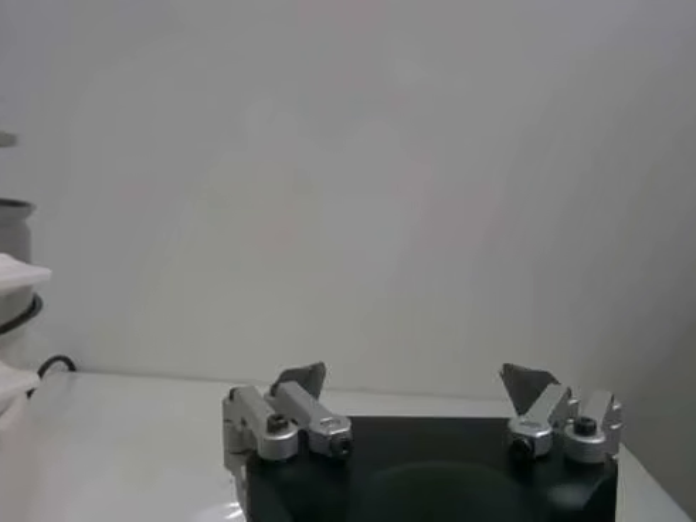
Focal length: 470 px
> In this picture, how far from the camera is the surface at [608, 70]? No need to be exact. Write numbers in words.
fifty-one centimetres
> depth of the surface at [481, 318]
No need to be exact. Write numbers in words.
fifty-six centimetres
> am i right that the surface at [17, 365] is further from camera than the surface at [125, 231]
no
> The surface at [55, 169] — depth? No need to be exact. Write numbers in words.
fifty-nine centimetres
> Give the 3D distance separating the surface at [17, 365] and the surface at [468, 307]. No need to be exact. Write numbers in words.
forty-four centimetres
